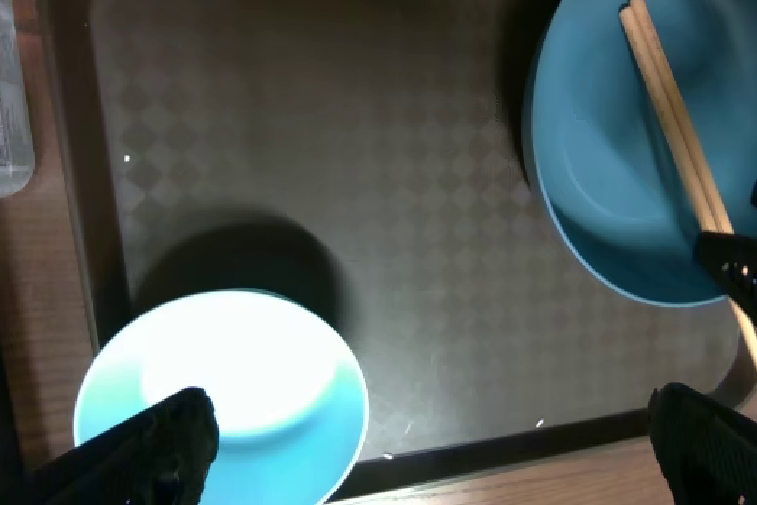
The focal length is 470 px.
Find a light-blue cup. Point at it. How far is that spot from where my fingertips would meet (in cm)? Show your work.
Where the fingertips would meet: at (424, 411), depth ≈ 9.5 cm
Light-blue cup: at (238, 343), depth ≈ 24.1 cm
Forward = object depth - fingertip depth = 24.1 - 9.5 = 14.6 cm
Right of the fingertips ≈ -9.7 cm
Down from the fingertips ≈ 1.7 cm
Straight-line distance = √(forward² + right² + down²) = √(14.6² + (-9.7)² + 1.7²) = 17.6 cm
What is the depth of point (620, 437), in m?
0.317
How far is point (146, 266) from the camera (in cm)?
22.6
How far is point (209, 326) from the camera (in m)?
0.235
